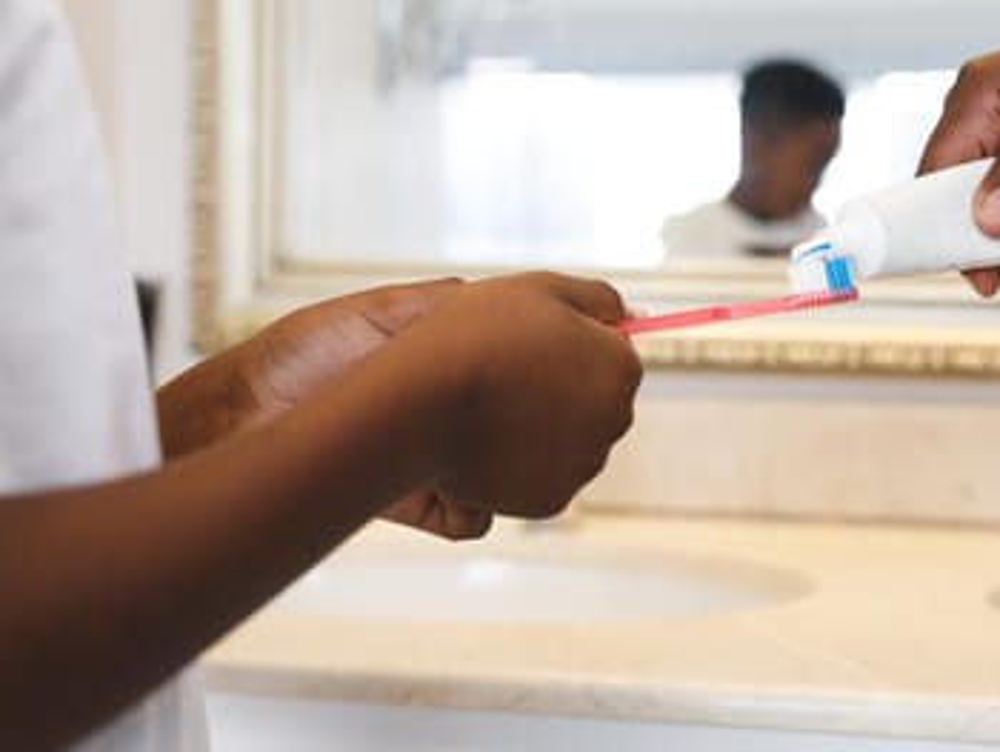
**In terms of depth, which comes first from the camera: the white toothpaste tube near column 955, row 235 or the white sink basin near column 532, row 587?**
the white toothpaste tube

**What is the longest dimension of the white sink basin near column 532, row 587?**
1.2 ft

